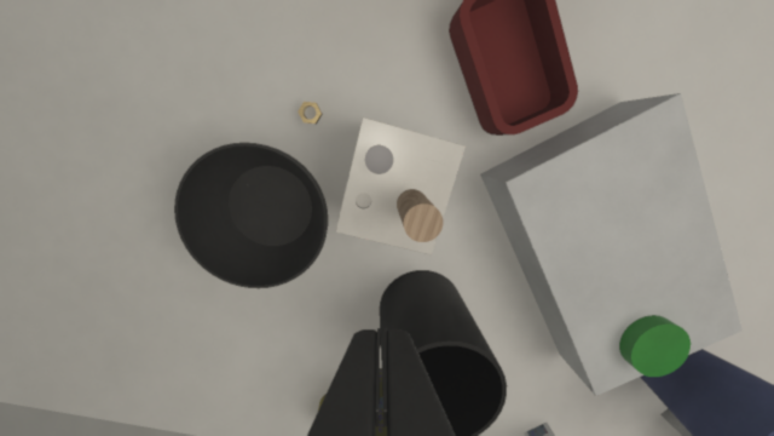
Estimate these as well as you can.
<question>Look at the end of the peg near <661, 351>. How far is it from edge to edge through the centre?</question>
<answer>Around 4.8 cm.</answer>
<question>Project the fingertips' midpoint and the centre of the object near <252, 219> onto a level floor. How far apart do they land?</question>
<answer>Around 9.1 cm.</answer>
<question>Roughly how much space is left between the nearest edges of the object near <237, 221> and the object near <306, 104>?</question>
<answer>Around 3.2 cm.</answer>
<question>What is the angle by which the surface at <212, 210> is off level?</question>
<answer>Around 62°.</answer>
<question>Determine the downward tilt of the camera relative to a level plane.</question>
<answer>Around 76°.</answer>
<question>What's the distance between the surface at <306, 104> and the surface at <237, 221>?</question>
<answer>Around 11.6 cm.</answer>
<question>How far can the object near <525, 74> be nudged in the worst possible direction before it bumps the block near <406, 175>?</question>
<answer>Around 3.6 cm.</answer>
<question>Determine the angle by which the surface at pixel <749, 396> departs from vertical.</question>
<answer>Around 7°.</answer>
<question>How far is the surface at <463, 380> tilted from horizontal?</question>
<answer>Around 90°.</answer>
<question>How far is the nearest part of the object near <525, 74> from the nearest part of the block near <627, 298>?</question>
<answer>Around 2.0 cm.</answer>
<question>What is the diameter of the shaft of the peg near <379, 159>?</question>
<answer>Around 1.8 cm.</answer>
